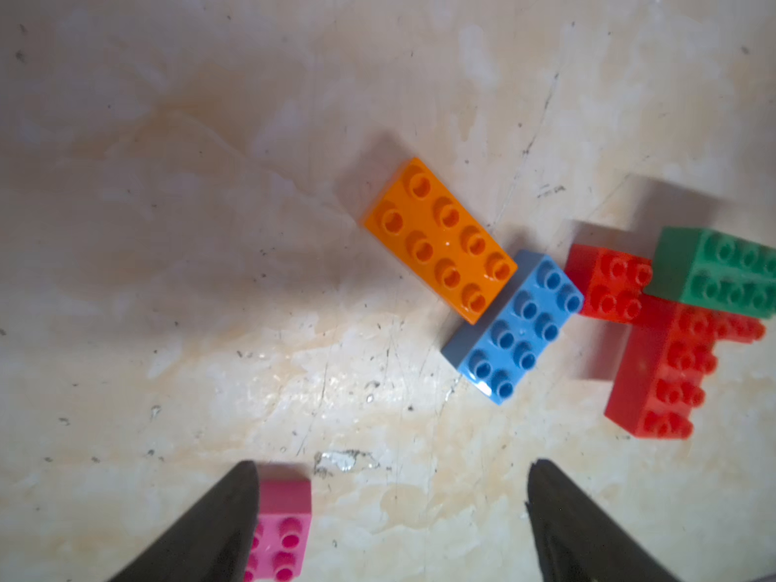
If this photo were rotated 90 degrees counterclockwise, would the green brick at 717,272 be above or below the orange lego brick at 418,218?
A. above
B. below
A. above

Were this image turned on its side clockwise, would the pink square be shown below or above the blue brick at 493,349?
A. above
B. below
A. above

